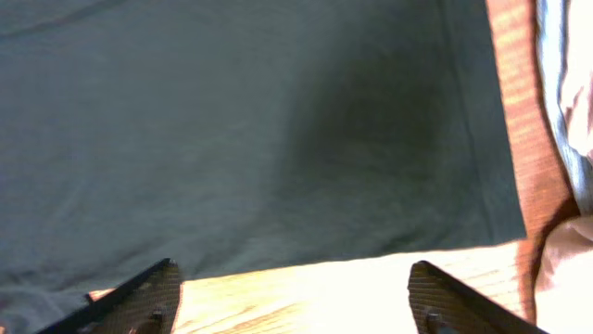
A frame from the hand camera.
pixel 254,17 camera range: 16.8 centimetres
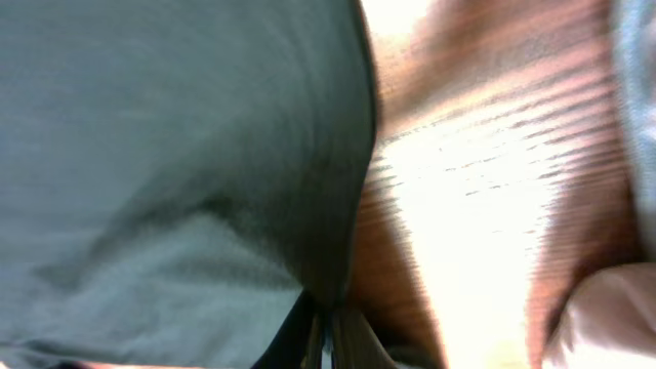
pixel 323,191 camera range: 12.5 centimetres
